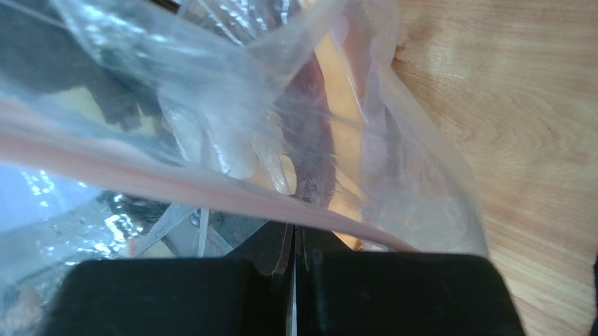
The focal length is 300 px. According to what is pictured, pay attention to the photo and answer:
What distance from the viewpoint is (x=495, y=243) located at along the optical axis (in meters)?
0.189

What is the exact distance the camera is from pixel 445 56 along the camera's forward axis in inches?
6.64

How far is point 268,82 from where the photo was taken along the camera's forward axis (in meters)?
0.219

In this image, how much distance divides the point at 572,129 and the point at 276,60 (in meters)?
0.172

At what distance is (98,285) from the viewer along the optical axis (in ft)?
0.105

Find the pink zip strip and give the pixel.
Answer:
[175,185]

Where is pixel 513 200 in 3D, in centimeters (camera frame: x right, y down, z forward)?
(12.6, 1.9, 17.2)

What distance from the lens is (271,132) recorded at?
230mm

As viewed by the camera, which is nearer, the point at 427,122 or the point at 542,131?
the point at 542,131

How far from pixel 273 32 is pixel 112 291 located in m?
0.207

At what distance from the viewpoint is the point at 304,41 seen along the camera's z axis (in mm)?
209

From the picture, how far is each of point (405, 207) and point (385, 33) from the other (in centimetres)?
12.0

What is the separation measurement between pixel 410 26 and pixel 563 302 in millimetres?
184

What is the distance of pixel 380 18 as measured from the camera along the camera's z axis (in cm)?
18.5

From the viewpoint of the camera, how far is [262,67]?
0.702 ft

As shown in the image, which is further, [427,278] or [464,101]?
[464,101]

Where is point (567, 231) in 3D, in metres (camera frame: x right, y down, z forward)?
(0.145, 0.035, 0.159)

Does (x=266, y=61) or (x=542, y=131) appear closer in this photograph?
(x=542, y=131)
